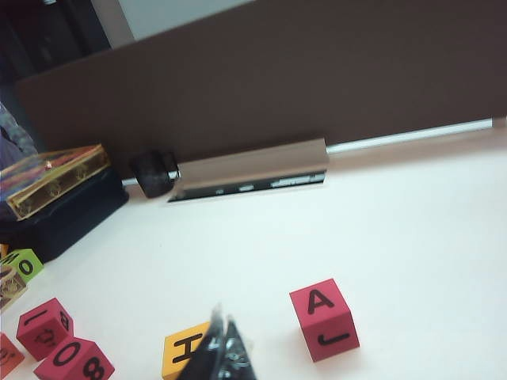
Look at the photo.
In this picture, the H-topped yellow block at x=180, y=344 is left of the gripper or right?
It's left for the H-topped yellow block at x=180, y=344.
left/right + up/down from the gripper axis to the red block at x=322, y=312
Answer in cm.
It's 6.7 cm to the right and 20.0 cm down in the gripper's frame.
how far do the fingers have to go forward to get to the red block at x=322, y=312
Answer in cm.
Around 17.3 cm forward.
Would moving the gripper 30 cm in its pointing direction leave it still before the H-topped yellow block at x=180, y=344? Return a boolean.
false
